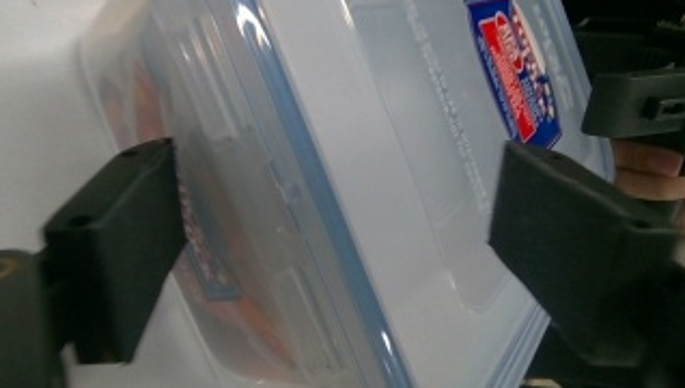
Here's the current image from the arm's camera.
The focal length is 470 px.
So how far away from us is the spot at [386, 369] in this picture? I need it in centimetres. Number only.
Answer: 7.7
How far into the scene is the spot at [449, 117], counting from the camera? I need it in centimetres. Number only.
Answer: 10.8
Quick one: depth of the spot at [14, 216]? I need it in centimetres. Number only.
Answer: 9.5
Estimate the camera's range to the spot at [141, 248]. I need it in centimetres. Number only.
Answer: 7.4
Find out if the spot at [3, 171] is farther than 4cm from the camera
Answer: Yes
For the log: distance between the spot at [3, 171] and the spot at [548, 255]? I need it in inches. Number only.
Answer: 4.4
